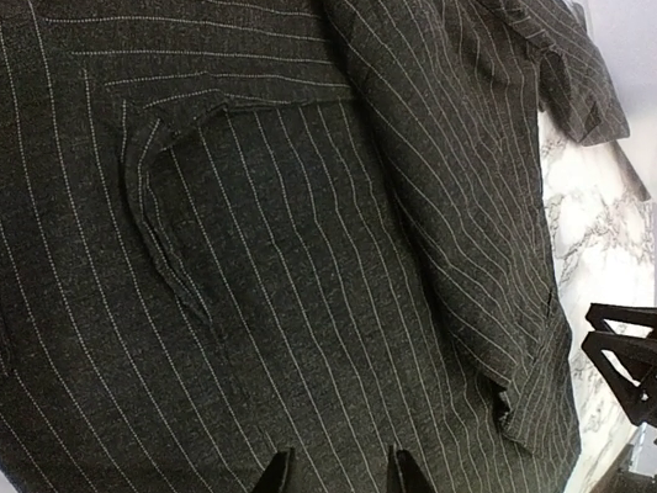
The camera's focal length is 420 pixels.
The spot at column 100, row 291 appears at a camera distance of 115 mm.
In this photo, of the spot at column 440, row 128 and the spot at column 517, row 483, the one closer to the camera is the spot at column 440, row 128.
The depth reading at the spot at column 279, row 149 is 158 mm.
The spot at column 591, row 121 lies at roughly 300 mm from the camera.
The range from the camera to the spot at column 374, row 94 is 176 mm.
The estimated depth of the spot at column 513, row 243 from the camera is 243 mm.
